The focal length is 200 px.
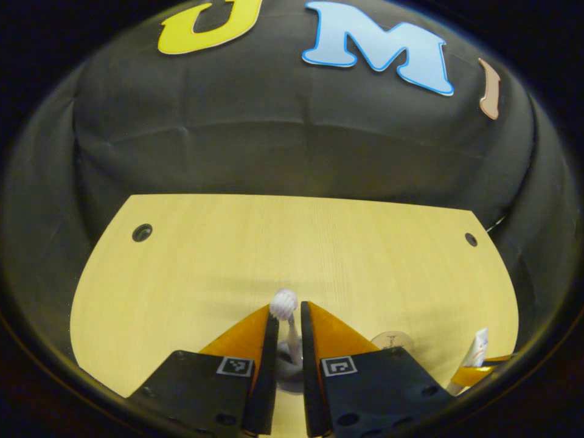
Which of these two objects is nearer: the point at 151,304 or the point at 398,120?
the point at 151,304

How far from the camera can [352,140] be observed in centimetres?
42.9

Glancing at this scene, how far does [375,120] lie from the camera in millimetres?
379

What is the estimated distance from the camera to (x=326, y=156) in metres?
0.463

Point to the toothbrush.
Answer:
(292, 340)

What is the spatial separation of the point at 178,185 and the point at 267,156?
1.001ft

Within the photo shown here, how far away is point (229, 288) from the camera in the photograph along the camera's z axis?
29.0 cm

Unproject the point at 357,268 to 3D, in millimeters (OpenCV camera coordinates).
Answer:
(124, 106, 342)

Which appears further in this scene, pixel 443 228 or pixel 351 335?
pixel 443 228

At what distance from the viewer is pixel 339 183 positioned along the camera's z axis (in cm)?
53.0

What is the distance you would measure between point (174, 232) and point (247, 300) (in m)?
0.235

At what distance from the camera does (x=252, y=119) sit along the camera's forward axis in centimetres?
40.2

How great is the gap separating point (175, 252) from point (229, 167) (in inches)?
11.50

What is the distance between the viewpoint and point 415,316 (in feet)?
0.858

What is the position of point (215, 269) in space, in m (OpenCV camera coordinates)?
(-0.134, 0.102, 0.314)

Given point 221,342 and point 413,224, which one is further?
point 413,224

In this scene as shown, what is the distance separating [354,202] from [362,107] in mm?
280

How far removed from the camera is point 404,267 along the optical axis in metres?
0.347
